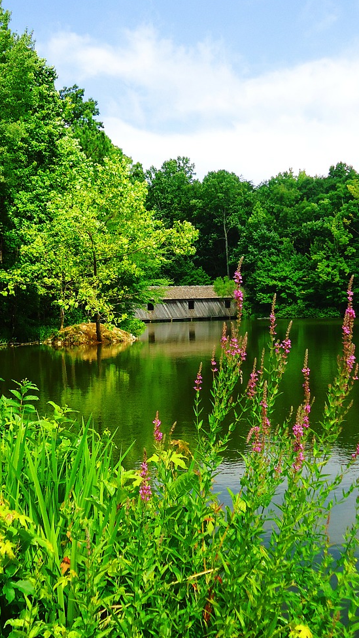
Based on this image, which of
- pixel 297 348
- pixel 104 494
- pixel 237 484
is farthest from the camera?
pixel 297 348

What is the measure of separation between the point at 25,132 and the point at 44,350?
390 inches

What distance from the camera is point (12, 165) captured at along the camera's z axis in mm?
23753

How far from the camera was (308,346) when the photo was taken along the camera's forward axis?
20.3 meters

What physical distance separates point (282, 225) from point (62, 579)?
5697cm

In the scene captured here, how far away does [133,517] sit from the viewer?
2986mm

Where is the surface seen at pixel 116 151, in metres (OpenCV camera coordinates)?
(-4.58, -12.14, 38.51)

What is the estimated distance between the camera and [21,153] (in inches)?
956

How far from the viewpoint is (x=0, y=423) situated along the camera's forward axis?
3784 millimetres

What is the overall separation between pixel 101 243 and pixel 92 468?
19971 mm

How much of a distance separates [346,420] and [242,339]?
639cm

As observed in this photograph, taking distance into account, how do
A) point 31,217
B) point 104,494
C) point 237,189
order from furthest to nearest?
point 237,189
point 31,217
point 104,494

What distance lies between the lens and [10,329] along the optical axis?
25.5m

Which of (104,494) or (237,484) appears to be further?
(237,484)

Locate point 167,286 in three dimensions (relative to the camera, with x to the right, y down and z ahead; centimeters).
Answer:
(-112, -295, 4833)

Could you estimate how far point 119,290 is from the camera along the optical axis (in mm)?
24324

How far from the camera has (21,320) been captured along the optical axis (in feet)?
85.5

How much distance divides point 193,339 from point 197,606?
24722 mm

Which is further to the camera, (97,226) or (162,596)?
(97,226)

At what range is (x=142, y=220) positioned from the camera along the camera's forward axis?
23.8m

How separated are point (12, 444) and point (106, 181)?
21.9 m

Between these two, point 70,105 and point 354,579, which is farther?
point 70,105

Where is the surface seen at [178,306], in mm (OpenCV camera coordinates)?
(-121, -1143, 48926)
